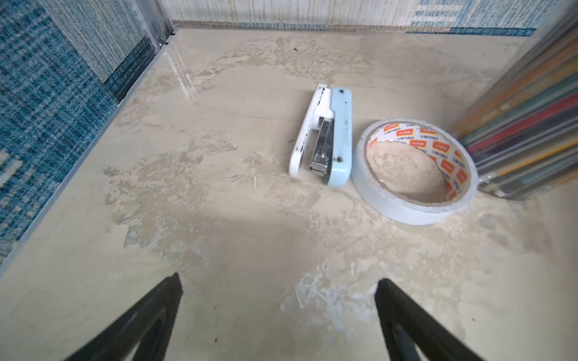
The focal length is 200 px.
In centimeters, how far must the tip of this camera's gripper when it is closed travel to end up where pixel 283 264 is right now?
5.8

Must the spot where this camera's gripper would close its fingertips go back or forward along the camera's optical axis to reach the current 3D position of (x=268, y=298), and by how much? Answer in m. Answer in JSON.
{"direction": "forward", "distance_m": 0.047}

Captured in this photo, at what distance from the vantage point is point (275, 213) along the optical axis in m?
0.172

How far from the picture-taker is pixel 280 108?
0.238 m

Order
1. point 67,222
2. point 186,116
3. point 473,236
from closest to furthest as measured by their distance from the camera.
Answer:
point 473,236, point 67,222, point 186,116

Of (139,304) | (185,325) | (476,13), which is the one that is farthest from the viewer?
(476,13)

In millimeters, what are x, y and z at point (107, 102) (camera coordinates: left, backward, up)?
(269, -314, 106)

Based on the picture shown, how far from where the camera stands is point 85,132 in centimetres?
28.7

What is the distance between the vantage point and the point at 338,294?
0.141 m

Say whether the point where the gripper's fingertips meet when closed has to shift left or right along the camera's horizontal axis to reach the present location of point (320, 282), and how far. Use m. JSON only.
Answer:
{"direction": "right", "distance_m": 0.028}

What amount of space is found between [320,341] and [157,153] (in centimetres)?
21.3

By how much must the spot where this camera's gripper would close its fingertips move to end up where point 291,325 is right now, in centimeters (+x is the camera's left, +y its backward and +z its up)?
(-0.7, -3.8, -4.3)

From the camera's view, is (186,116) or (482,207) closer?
(482,207)

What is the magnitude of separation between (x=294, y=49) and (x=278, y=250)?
0.274 m

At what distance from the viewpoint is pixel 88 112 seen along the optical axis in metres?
0.287

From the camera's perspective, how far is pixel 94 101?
0.294 metres

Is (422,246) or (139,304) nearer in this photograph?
(139,304)

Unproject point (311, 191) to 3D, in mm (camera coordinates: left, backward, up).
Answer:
(-27, -180, -14)

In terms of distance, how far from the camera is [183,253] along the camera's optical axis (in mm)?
160

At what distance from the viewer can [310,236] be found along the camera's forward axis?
0.162 meters

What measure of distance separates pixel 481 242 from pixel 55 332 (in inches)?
12.26

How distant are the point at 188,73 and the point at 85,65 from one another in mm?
142

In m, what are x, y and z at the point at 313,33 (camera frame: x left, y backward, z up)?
(-0.054, -0.325, 0.214)

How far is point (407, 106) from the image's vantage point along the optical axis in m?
0.231

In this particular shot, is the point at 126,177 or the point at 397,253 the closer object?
the point at 397,253

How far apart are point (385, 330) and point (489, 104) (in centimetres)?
17.8
